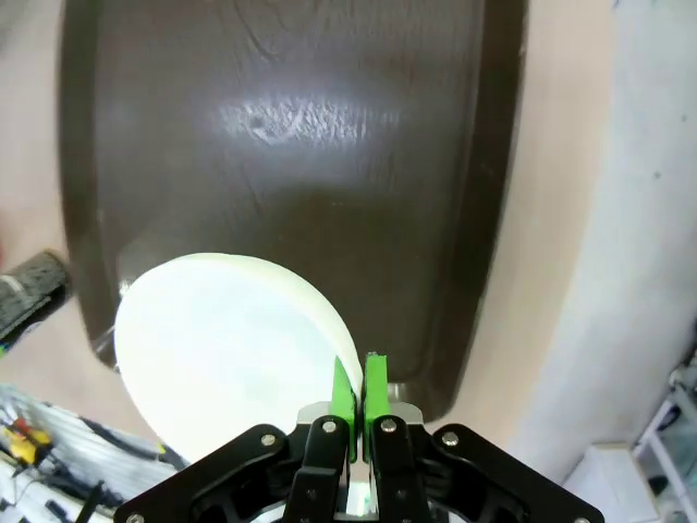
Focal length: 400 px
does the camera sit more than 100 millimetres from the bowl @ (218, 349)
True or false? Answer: True
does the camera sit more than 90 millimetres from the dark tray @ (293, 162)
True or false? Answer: True
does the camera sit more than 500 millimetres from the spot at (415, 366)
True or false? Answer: False
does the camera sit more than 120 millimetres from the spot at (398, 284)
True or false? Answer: True
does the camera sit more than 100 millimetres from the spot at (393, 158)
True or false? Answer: True
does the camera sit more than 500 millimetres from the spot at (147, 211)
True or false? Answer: False
